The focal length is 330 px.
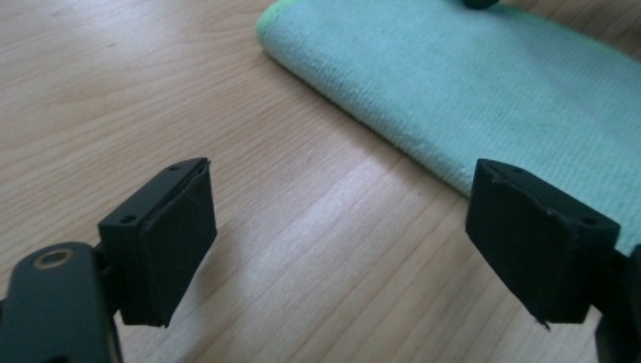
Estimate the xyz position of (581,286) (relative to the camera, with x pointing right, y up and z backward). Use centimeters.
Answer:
(5.4, -2.2, -6.7)

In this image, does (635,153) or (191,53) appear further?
(191,53)

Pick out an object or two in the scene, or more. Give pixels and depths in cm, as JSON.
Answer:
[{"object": "table", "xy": [151, 91], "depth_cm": 14.1}]

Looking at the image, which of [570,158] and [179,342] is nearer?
[179,342]

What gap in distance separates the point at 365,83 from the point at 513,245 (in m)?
0.09

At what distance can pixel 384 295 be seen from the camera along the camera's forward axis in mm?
108

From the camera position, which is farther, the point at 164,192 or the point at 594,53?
the point at 594,53

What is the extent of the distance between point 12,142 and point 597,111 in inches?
9.36

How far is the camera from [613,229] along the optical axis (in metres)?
0.06

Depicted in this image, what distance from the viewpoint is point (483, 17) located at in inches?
6.77

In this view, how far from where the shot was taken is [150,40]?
0.16 metres

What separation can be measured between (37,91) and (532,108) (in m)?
0.21

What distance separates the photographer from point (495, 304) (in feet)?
0.36

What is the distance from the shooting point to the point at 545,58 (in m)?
0.16

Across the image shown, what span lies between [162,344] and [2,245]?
64 mm

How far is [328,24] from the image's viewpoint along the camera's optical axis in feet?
0.50

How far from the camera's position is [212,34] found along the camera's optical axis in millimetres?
161

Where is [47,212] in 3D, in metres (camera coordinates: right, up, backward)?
(-0.095, -0.011, -0.113)
